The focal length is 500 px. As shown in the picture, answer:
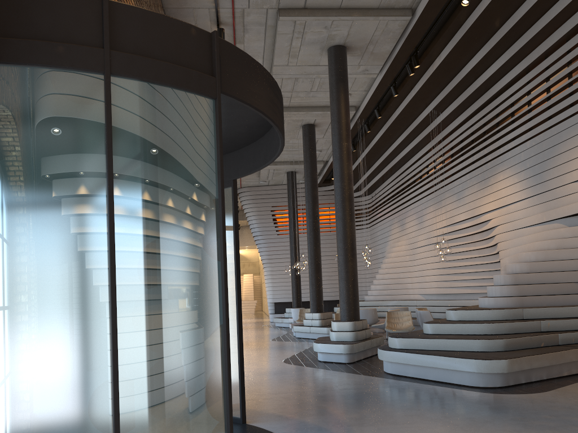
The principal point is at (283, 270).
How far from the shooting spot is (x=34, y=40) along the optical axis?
2319mm

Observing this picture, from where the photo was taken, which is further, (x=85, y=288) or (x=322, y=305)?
(x=322, y=305)

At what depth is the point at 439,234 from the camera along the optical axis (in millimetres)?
13667

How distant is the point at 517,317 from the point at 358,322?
278cm

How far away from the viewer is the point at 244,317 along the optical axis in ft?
93.4

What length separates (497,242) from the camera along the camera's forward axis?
1065cm

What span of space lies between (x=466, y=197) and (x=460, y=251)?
158cm

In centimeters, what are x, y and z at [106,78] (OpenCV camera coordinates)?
(-86, -93, 242)

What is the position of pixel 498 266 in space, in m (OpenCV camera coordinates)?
(5.02, -0.09, 11.63)

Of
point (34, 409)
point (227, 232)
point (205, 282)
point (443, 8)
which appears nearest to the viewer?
point (34, 409)

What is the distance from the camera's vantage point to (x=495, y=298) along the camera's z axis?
7.86 metres

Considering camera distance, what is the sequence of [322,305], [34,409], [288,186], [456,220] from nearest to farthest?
[34,409] < [456,220] < [322,305] < [288,186]

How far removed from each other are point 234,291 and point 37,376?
286cm

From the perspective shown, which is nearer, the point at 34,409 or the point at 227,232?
the point at 34,409

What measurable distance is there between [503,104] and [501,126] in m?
0.44

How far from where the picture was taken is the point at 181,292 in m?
2.58

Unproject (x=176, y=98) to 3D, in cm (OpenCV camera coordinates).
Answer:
(-57, -91, 263)

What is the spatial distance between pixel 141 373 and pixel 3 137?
1269mm

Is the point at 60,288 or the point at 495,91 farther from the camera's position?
the point at 495,91

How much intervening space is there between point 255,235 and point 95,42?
2019 centimetres

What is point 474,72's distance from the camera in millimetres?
10074

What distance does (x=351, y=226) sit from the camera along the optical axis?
30.9 feet

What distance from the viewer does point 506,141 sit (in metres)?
10.0
